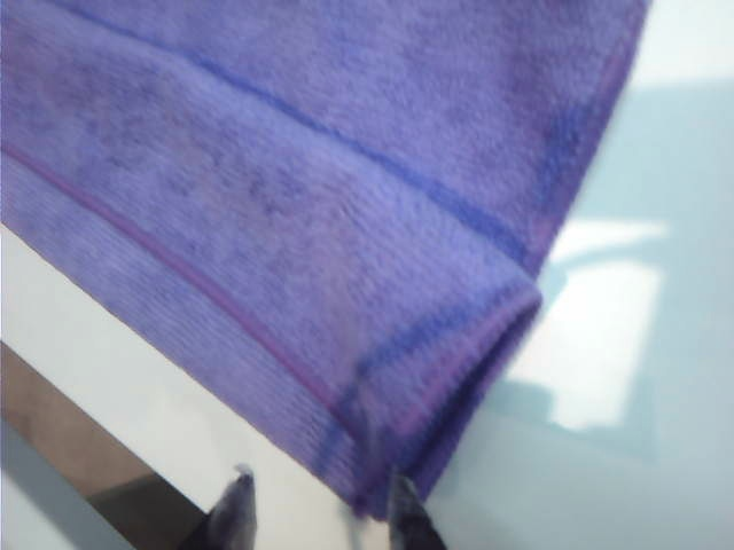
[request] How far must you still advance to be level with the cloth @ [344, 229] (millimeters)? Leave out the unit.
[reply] 59
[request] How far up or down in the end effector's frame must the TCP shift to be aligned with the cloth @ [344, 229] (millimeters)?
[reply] up 21
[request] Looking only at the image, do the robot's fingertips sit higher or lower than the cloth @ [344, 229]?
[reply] Lower
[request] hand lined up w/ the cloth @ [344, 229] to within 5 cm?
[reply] Yes
